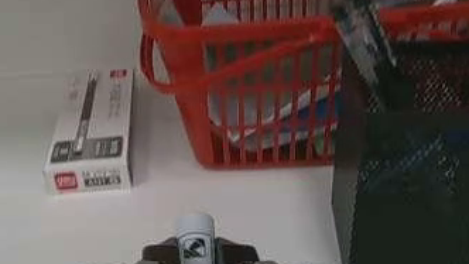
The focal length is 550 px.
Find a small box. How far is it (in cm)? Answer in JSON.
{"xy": [86, 160], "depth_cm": 37.2}
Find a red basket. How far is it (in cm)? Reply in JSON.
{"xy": [253, 84], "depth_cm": 33.2}
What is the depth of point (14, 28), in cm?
50.8
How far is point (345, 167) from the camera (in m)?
0.28
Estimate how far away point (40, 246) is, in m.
0.34
